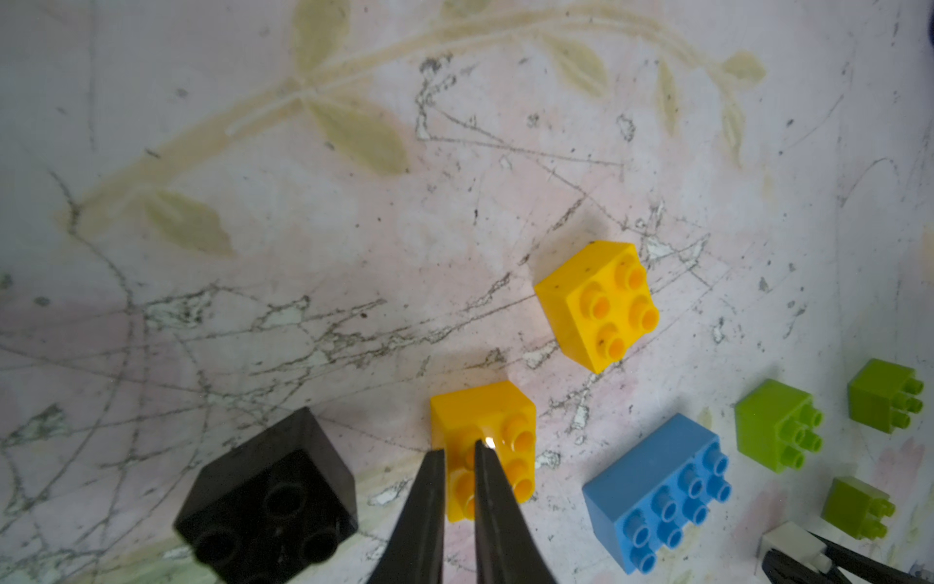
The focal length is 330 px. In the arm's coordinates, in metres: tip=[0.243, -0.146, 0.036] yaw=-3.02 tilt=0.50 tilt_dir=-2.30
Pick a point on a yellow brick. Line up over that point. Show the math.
Yellow brick: pixel (595, 297)
Going straight down, the gripper lands at: (459, 467)
Gap right in the picture ≈ 0.045 m
Gap up in the picture ≈ 0.045 m
Picture right, in the arm's axes = (cos(yaw), sin(yaw)) = (cos(-3.02), sin(-3.02)) = (-0.993, -0.121)
Picture up, in the arm's axes = (-sin(yaw), cos(yaw)) = (0.121, -0.993)
Move = gap right × picture right + gap up × picture up = 0.045 × (-0.993, -0.121) + 0.045 × (0.121, -0.993) = (-0.039, -0.050) m
New position = tip + move = (0.243, -0.146) + (-0.039, -0.050) = (0.204, -0.196) m
Distance to move = √((-0.039)² + (-0.050)²) = 0.063 m
Lined up to begin with (within 0.02 m)? 0.063 ≥ 0.02, so no
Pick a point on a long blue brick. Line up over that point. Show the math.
Long blue brick: pixel (656, 489)
Going straight down, the gripper lands at: (459, 467)
Gap right in the picture ≈ 0.090 m
Gap up in the picture ≈ -0.037 m
Picture right, in the arm's axes = (cos(yaw), sin(yaw)) = (cos(-3.02), sin(-3.02)) = (-0.993, -0.121)
Picture up, in the arm's axes = (-sin(yaw), cos(yaw)) = (0.121, -0.993)
Move = gap right × picture right + gap up × picture up = 0.090 × (-0.993, -0.121) + (-0.037) × (0.121, -0.993) = (-0.094, 0.026) m
New position = tip + move = (0.243, -0.146) + (-0.094, 0.026) = (0.149, -0.120) m
Distance to move = √((-0.094)² + 0.026²) = 0.098 m
Lined up to begin with (within 0.02 m)? 0.098 ≥ 0.02, so no
